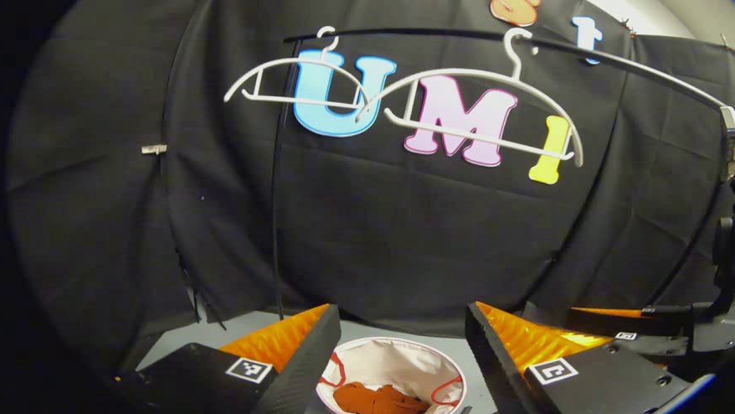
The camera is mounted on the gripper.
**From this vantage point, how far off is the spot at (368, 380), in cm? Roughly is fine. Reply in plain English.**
The spot at (368, 380) lies at roughly 68 centimetres from the camera.

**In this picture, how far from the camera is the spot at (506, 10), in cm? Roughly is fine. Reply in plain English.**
The spot at (506, 10) appears at a camera distance of 60 centimetres.

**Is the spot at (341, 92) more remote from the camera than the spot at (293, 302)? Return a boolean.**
false

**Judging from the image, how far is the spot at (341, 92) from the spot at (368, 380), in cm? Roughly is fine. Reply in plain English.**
The spot at (341, 92) and the spot at (368, 380) are 104 centimetres apart.

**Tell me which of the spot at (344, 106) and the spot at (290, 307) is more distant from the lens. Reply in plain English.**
Of the two, the spot at (344, 106) and the spot at (290, 307), the farther is the spot at (290, 307).

